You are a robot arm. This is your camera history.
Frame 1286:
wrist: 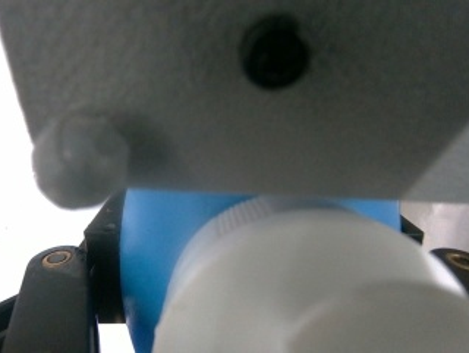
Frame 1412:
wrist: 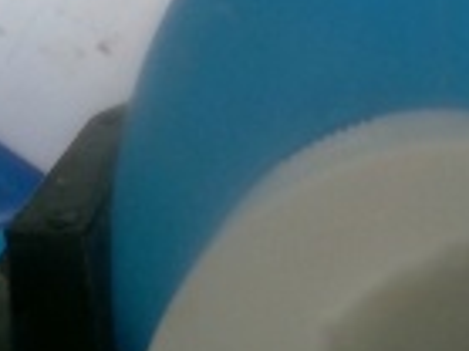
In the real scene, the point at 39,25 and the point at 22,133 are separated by 5.9 centimeters, point to point.
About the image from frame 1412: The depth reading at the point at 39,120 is 40.2 centimeters.
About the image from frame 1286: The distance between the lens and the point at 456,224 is 34.9 centimeters.
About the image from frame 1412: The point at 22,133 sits 40.6 centimeters from the camera.
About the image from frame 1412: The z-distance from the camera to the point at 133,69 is 38.7 centimeters.
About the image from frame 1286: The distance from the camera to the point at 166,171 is 6.0 centimeters.
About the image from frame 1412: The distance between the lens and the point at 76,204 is 9.4 centimeters.
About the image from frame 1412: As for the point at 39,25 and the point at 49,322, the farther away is the point at 39,25.
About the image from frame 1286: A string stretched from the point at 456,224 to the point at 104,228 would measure 37.5 centimeters.
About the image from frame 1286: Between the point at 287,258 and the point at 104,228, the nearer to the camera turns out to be the point at 287,258.
